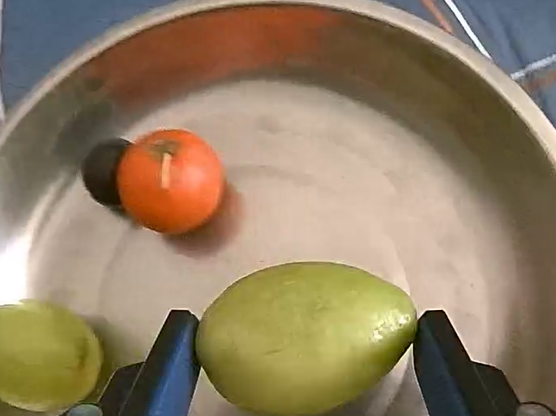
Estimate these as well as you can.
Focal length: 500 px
Estimate, in the real 3D scene, the distance from the bigger orange seen at <172, 173> to the steel bowl seen at <374, 144>.
a. 3.4 centimeters
b. 7.4 centimeters
c. 35.0 centimeters
d. 16.1 centimeters
=> b. 7.4 centimeters
Would the bigger orange seen at <172, 173> make it through a 2 centimeters-wide passage?
a. No
b. Yes
=> a. No
